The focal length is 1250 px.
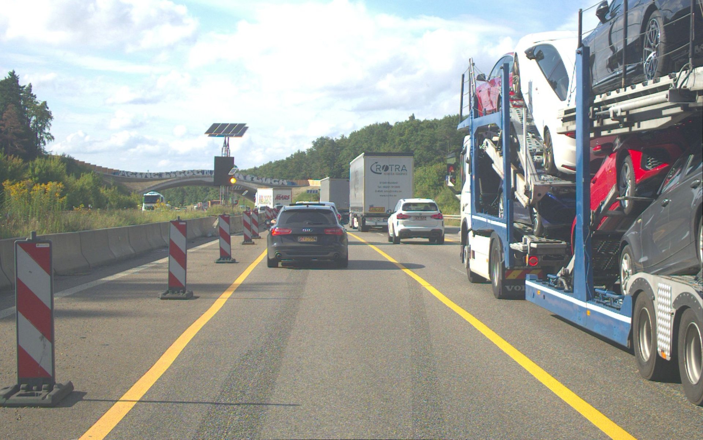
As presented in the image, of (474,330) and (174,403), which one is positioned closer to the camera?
(174,403)

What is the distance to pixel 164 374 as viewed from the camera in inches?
437

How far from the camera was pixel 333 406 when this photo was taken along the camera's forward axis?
9435 mm

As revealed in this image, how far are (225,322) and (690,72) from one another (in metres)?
7.06

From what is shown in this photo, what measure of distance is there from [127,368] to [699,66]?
5672 millimetres

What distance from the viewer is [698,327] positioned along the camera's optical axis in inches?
371

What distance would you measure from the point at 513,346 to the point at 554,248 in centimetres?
410

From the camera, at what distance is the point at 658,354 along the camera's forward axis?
1049 cm

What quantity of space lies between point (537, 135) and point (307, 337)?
559cm

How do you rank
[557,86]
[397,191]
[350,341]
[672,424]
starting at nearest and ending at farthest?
[672,424]
[350,341]
[557,86]
[397,191]

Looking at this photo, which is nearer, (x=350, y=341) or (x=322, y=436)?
(x=322, y=436)

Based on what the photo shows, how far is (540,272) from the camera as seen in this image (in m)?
18.5

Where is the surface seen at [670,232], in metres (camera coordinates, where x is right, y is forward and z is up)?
(3.28, 12.77, -0.17)

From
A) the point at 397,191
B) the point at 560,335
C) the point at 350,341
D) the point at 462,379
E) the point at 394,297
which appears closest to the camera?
the point at 462,379

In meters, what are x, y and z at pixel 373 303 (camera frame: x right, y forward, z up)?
(0.37, 18.71, -1.30)

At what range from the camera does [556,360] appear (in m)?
12.3

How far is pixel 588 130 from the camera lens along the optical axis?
14.1 meters

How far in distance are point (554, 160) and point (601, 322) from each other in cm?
493

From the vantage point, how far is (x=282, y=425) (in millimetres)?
8603

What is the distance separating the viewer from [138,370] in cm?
1126

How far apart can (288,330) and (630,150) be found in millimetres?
4410

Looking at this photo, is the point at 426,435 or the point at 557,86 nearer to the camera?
the point at 426,435

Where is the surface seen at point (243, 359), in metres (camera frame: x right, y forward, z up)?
(-1.02, 12.10, -1.38)
